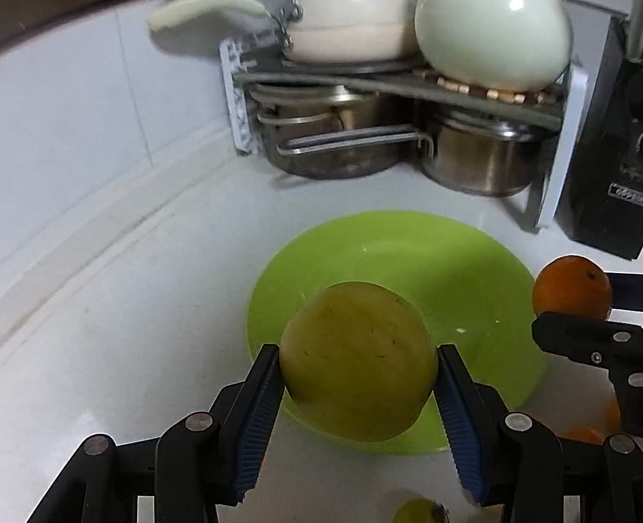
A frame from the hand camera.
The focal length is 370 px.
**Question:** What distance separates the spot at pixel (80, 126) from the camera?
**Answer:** 0.304 m

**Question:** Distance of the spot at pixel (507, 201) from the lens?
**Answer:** 0.368 m

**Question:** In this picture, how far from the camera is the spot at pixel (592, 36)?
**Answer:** 0.301 m

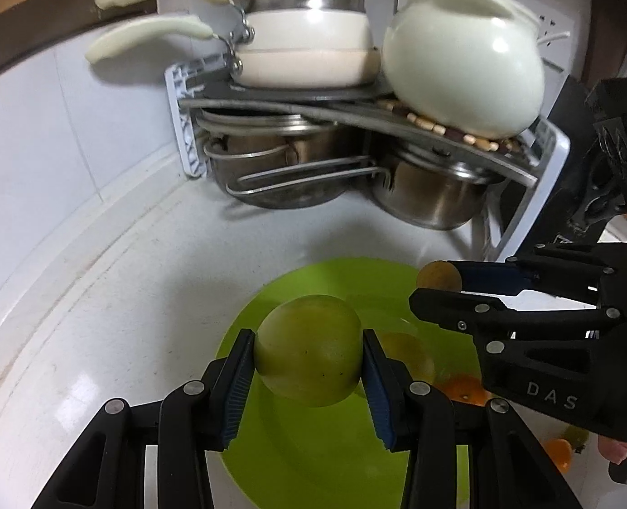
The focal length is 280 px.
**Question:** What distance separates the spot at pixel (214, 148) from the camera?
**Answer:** 0.255 m

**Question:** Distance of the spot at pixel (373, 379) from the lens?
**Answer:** 0.090 m

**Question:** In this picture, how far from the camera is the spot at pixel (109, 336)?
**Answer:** 0.194 m

